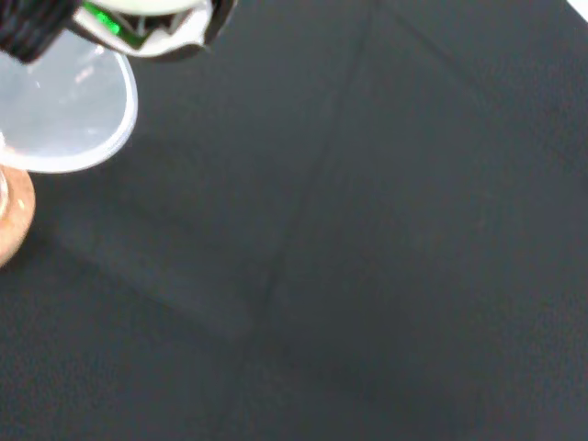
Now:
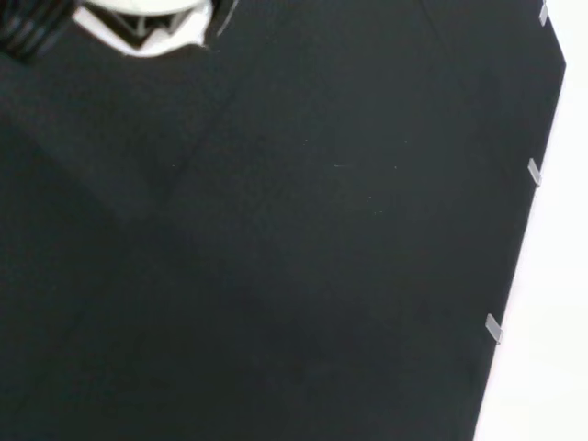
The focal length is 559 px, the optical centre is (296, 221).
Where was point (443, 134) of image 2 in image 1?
[523, 177]
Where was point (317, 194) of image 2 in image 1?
[408, 270]
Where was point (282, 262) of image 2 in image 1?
[391, 344]
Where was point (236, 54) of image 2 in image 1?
[297, 169]
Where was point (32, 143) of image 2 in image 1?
[144, 294]
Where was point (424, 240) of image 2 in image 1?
[539, 286]
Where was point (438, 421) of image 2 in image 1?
out of view
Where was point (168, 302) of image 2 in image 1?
[291, 408]
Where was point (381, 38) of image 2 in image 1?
[429, 110]
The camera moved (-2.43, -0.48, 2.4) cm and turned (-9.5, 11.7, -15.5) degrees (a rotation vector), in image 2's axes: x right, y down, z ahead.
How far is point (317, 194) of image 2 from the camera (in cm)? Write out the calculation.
In image 1: (408, 270)
Lens distortion: small
Without the rotation = (408, 270) rotated by (9.5, -11.7, 15.5) degrees = (289, 190)
Disparity in x = 289 − 317 = -28 px
Pixels from centre = 289 − 296 = -7 px
Depth = (focal length × move right − pixels from centre × move ahead) ÷ disparity = (559 × (-2.43) − (-7) × 2.4) ÷ (-28) = (-1358.37 − (-16.8)) ÷ (-28) = -1341.57 ÷ (-28) = 47.9 cm
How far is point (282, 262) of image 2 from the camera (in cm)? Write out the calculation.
In image 1: (391, 344)
Lens distortion: small
Without the rotation = (391, 344) rotated by (9.5, -11.7, 15.5) degrees = (253, 255)
Disparity in x = 253 − 282 = -29 px
Pixels from centre = 253 − 296 = -43 px
Depth = (focal length × move right − pixels from centre × move ahead) ÷ disparity = (559 × (-2.43) − (-43) × 2.4) ÷ (-29) = (-1358.37 − (-103.2)) ÷ (-29) = -1255.17 ÷ (-29) = 43.3 cm
